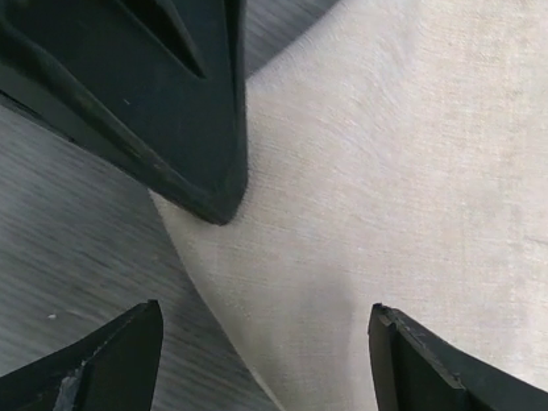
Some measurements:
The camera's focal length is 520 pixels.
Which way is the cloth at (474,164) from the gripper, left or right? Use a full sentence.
To center on the cloth at (474,164), the arm must translate right.

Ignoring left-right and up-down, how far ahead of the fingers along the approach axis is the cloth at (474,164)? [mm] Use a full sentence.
The cloth at (474,164) lies ahead of the gripper tips, along the gripper axis, by 81 mm.

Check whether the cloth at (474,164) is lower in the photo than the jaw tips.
No.

